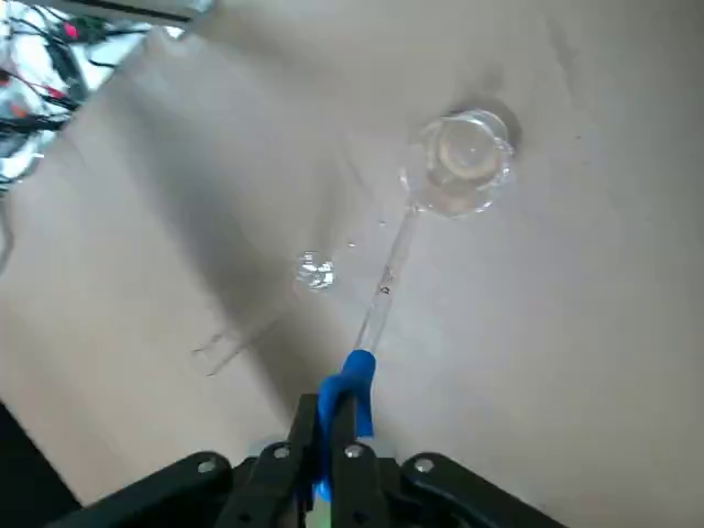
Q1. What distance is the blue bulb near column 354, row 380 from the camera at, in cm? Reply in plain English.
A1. The blue bulb near column 354, row 380 is at a depth of 15.9 centimetres.

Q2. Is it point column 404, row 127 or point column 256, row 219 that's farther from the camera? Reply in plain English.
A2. As for point column 404, row 127 and point column 256, row 219, the farther away is point column 256, row 219.

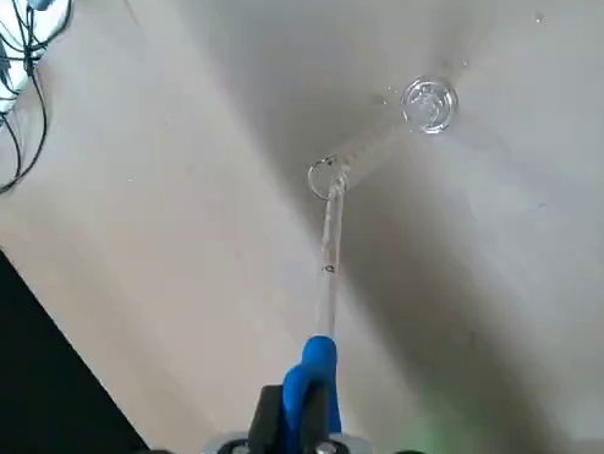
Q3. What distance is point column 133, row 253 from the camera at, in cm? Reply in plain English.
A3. Point column 133, row 253 is at a depth of 91.5 centimetres.

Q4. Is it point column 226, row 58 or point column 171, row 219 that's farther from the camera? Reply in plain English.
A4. As for point column 226, row 58 and point column 171, row 219, the farther away is point column 171, row 219.

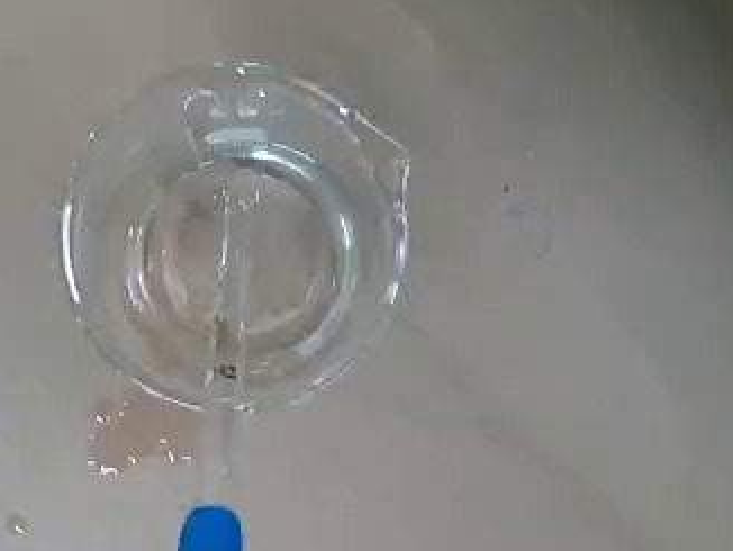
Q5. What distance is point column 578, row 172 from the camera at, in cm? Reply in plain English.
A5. Point column 578, row 172 is at a depth of 36.2 centimetres.

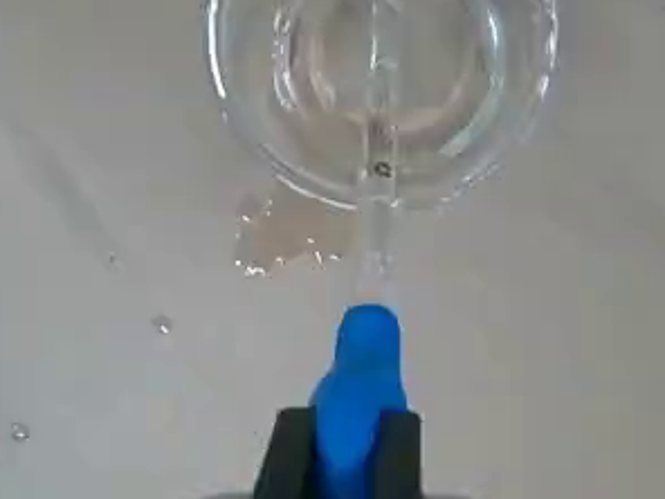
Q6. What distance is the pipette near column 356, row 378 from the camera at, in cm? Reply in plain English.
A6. The pipette near column 356, row 378 is at a depth of 15.8 centimetres.

